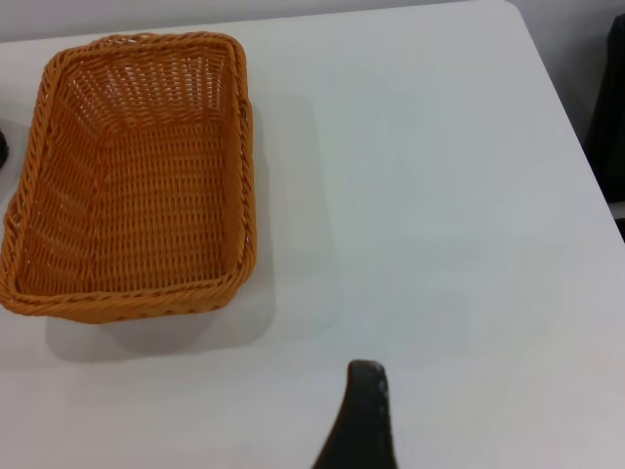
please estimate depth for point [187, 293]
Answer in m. Point [187, 293] sits about 0.426m away.
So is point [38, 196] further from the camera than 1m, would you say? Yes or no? No.
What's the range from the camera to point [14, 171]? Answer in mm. About 627mm.
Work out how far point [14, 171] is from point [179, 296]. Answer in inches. 12.4in or so.
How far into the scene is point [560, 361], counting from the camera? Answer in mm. It's about 482mm away.
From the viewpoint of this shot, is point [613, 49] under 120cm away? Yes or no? Yes.
